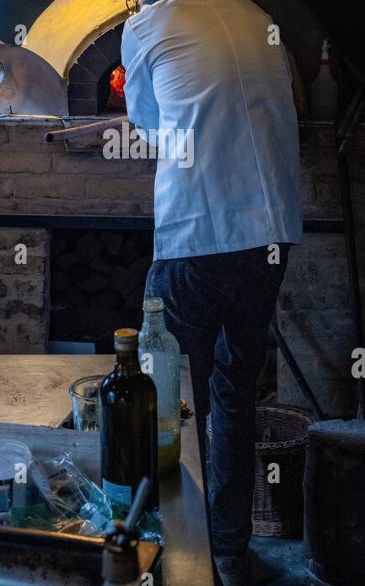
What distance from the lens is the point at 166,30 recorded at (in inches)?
112

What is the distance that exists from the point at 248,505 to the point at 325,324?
1080 mm

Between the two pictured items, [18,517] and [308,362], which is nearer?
[18,517]

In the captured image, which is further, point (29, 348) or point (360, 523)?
point (29, 348)

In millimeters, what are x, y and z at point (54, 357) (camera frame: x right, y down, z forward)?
(-328, 162, 2322)

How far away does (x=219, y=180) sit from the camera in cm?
279

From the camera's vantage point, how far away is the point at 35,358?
228 cm

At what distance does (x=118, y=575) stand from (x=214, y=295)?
185cm

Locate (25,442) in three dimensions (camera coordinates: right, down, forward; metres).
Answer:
(-0.28, 0.26, 1.63)

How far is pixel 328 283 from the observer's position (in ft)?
12.8

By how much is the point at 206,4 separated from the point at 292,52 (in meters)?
1.35

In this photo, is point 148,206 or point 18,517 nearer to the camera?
point 18,517

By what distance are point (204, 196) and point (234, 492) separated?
39.1 inches

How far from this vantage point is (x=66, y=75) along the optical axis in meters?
4.32

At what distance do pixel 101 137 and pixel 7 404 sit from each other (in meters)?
2.26

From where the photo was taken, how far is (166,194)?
2.83 m

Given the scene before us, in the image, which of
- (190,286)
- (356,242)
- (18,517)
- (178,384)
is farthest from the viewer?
(356,242)

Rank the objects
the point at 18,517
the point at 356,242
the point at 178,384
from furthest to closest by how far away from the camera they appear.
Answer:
the point at 356,242, the point at 178,384, the point at 18,517

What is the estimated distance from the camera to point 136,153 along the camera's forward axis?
4069mm

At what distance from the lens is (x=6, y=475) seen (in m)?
1.49

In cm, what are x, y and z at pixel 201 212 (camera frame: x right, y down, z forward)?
(6, -25, 277)

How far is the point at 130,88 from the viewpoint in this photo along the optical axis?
3.02 m

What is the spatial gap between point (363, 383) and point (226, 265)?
1059mm
